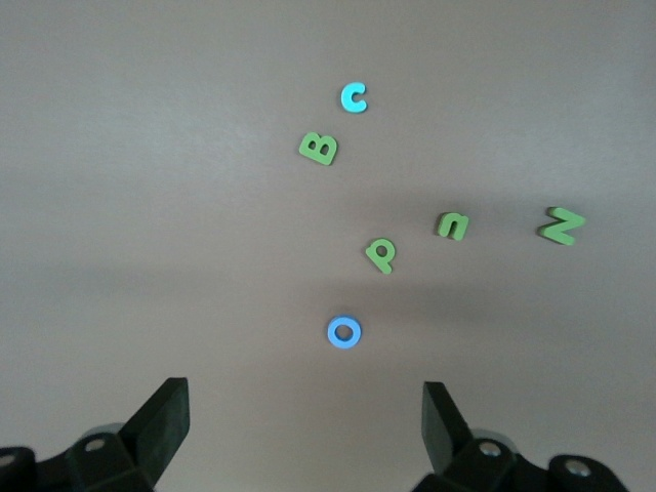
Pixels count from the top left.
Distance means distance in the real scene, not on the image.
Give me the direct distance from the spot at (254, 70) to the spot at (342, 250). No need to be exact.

roughly 18cm

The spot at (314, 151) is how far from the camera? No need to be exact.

roughly 36cm

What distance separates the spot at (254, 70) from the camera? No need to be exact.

roughly 36cm

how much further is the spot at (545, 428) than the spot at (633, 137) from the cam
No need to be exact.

roughly 6cm

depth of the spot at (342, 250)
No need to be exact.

roughly 39cm

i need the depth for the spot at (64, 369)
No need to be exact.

roughly 41cm

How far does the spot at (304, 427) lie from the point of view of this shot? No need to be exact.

roughly 42cm

